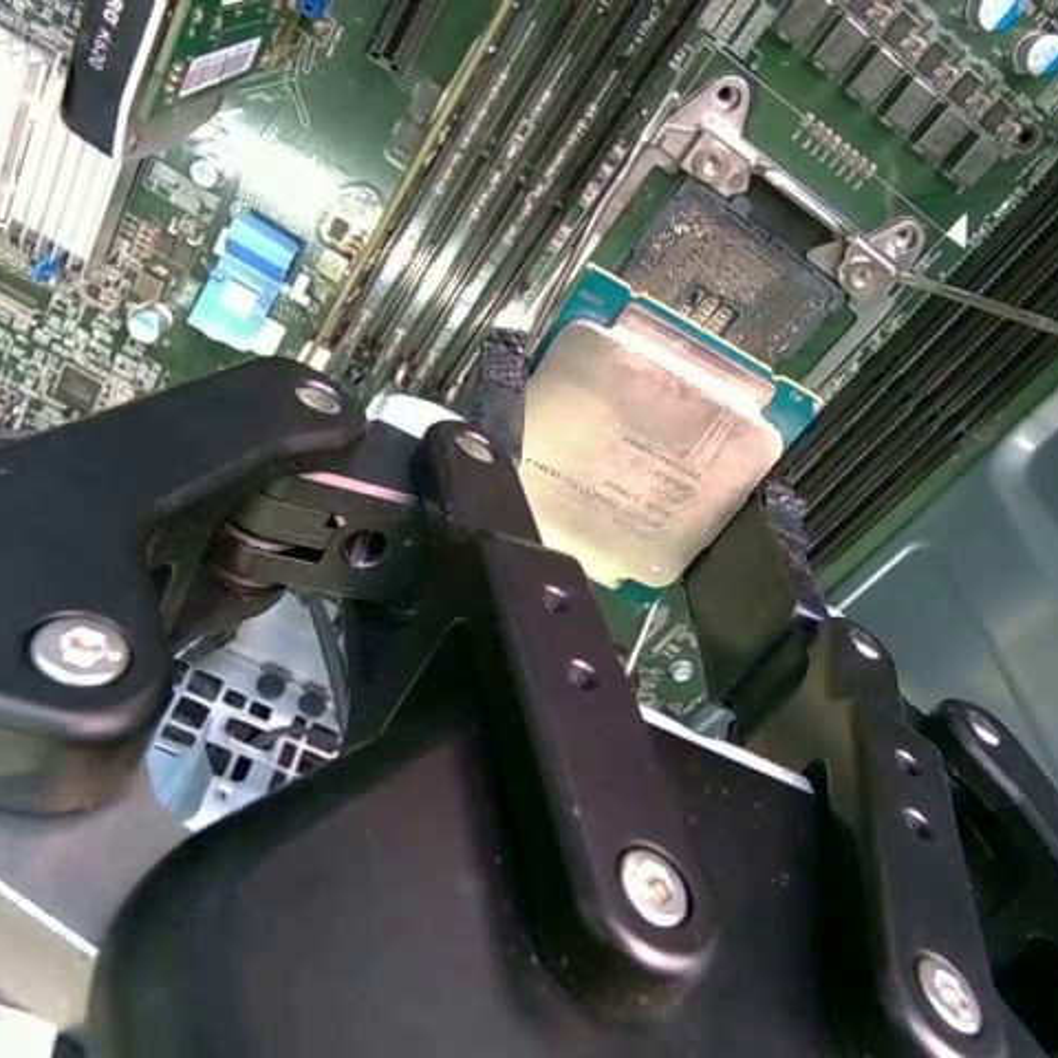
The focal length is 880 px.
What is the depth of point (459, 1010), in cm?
5.5
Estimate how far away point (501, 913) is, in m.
0.062
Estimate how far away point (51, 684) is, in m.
0.058
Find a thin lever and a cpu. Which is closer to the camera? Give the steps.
Thin lever: at (1006, 309), depth ≈ 21.9 cm
Cpu: at (664, 483), depth ≈ 14.7 cm
Depths: 14.7 < 21.9
Closer to the camera: cpu
